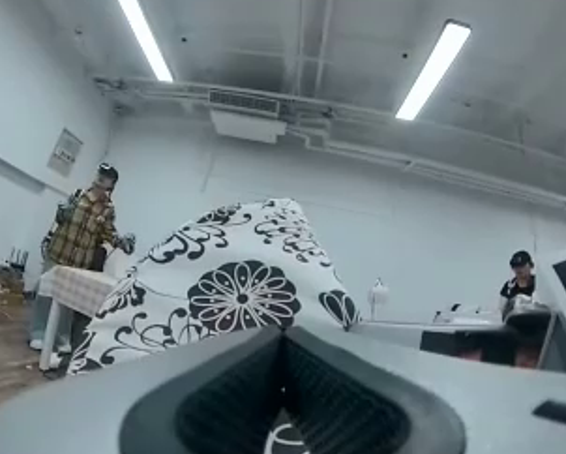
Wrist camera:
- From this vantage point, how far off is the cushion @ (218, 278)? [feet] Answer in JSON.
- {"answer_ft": 0.9}
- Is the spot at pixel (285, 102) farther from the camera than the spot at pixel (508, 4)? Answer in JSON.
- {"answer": true}
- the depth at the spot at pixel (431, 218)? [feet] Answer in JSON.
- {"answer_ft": 12.3}
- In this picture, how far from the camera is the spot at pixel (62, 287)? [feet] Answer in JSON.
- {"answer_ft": 5.2}
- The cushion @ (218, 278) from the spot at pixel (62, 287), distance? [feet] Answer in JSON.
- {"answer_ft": 6.4}
